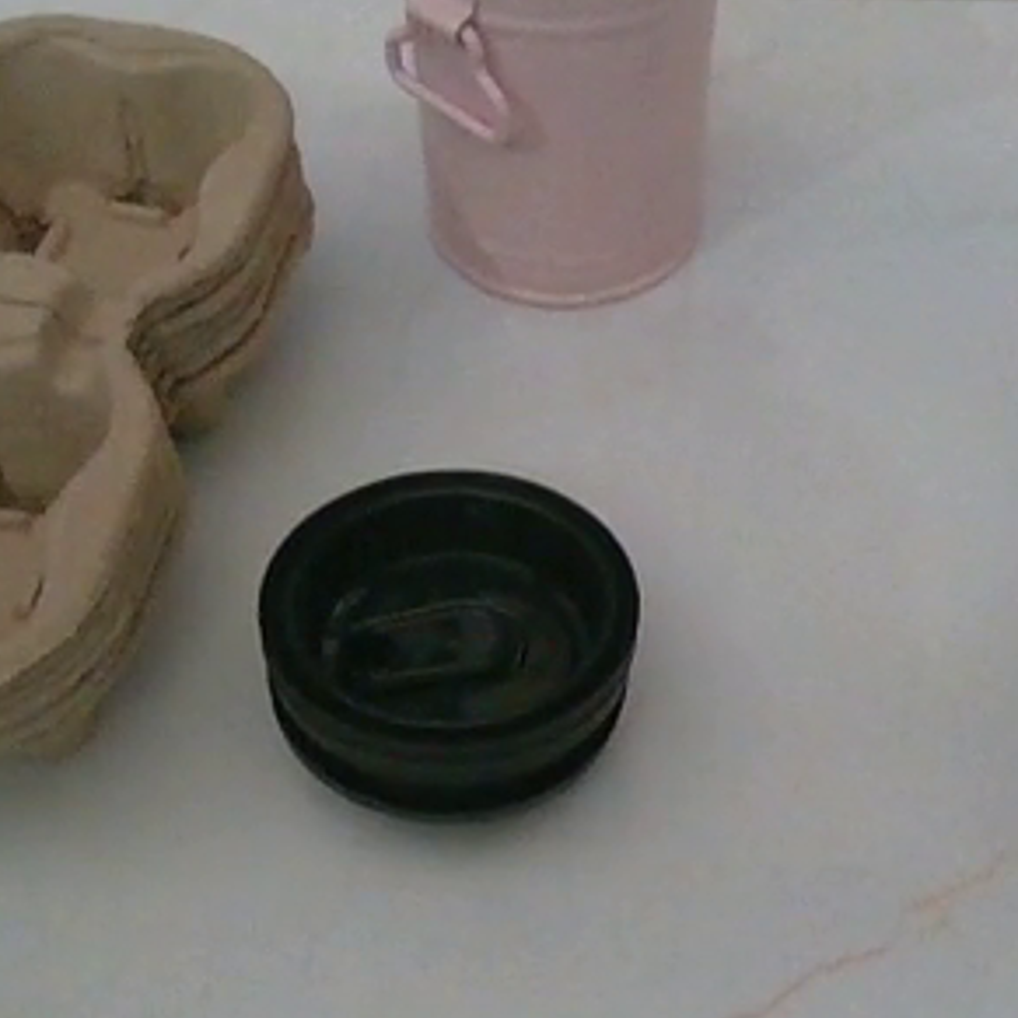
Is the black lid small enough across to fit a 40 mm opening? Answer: No.
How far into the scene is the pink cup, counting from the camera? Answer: 375 mm.
